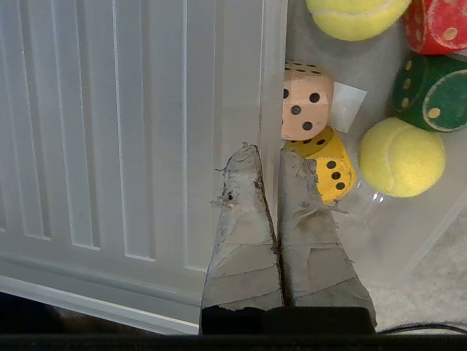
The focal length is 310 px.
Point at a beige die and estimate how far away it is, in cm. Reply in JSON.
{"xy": [305, 100], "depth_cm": 22.6}
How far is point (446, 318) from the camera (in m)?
0.440
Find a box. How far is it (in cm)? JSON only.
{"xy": [391, 234], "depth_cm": 32.2}
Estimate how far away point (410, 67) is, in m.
0.242
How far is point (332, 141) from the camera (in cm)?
25.4
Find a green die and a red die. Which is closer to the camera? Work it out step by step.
Green die: pixel (442, 93), depth ≈ 21.5 cm
Red die: pixel (457, 22), depth ≈ 19.2 cm
Comparison: 19.2 < 21.5
Closer: red die
